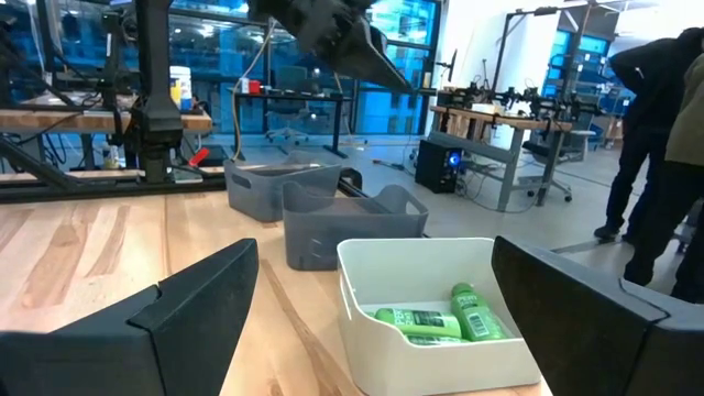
Q: Give me the difference in range between the table near column 517, row 119 and the spot at pixel column 512, row 266, the first being farther. [meters]
A: 2.49 metres
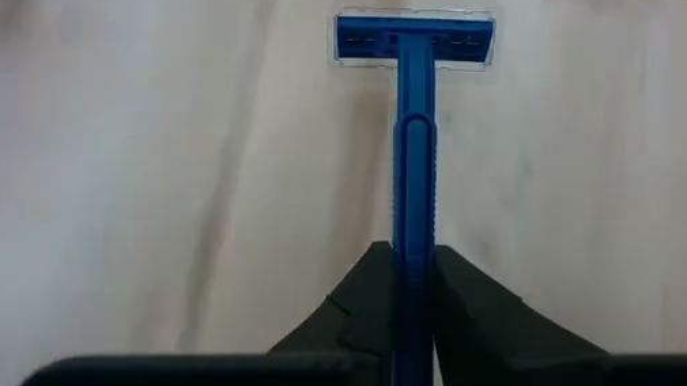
Q: Give me the difference in range between the spot at pixel column 354, row 233 and the blue razor near column 412, row 170, the first being farther. [meters]
A: 0.05 metres
